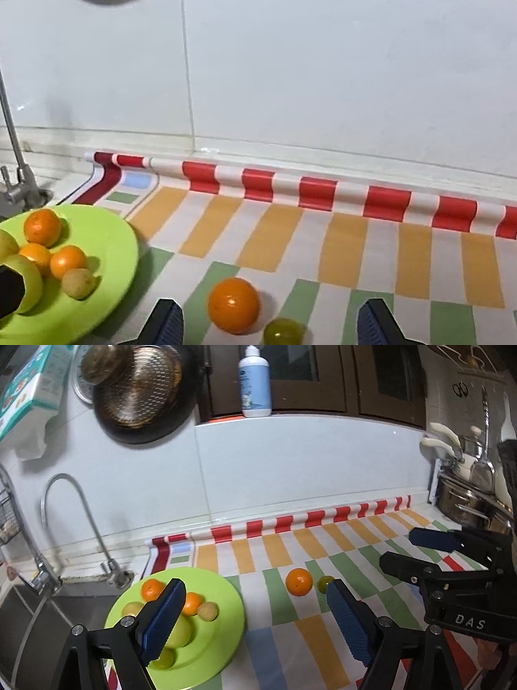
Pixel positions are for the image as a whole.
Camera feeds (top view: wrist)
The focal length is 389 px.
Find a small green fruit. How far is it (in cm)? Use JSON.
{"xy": [284, 336], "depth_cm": 25.3}
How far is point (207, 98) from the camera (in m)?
0.419
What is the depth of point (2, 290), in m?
0.113
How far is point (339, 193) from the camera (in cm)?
39.9
